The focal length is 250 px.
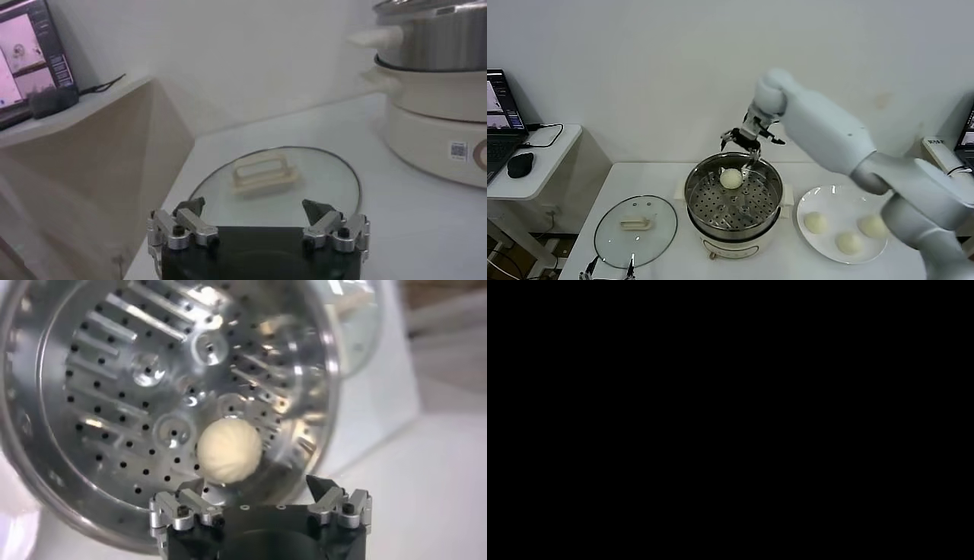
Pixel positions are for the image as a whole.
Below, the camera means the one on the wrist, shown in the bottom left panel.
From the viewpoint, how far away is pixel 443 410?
646 millimetres

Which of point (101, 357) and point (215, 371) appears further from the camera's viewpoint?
point (215, 371)

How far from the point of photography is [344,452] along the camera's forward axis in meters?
0.571

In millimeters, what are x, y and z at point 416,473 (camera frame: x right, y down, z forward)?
(331, 93, 480)

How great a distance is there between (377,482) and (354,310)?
0.345 m

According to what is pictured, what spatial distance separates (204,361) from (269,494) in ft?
0.545

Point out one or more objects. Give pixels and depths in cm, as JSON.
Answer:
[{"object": "tray", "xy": [129, 379], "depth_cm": 25.9}, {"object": "baozi", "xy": [229, 450], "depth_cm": 26.3}]

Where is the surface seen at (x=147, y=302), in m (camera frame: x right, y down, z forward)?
(-0.100, -0.126, 0.255)

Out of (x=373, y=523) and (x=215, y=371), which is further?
(x=373, y=523)

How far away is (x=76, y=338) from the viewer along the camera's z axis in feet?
0.774

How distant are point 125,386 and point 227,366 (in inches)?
4.49

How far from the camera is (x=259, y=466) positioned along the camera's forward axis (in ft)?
0.999

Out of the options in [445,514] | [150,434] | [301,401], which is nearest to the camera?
[150,434]

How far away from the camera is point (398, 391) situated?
614 millimetres

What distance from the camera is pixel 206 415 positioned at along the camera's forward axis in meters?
0.293

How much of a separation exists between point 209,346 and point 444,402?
2.318 ft

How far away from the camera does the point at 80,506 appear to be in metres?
0.210

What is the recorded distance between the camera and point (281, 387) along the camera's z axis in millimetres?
324
